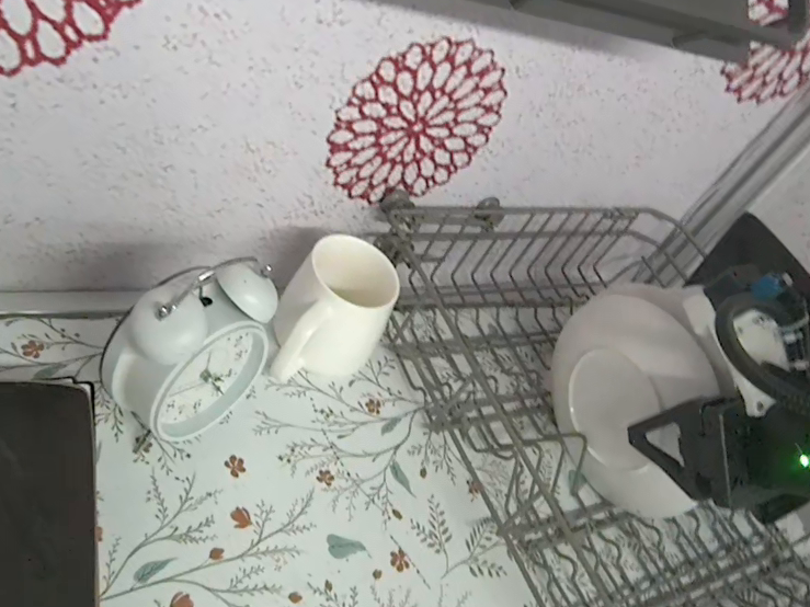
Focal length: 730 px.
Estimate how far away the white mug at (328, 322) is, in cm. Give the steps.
Actual size ≈ 11.0 cm
Edges: (309, 371), (362, 240)
Size in the image = √((362 − 309)² + (371 − 240)²) = 141 px
Distance from the camera = focal length × actual size ÷ size in the image = 730 × 11.0 ÷ 141 = 57.0 cm
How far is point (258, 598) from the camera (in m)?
0.49
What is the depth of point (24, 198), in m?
0.53
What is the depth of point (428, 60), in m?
0.56
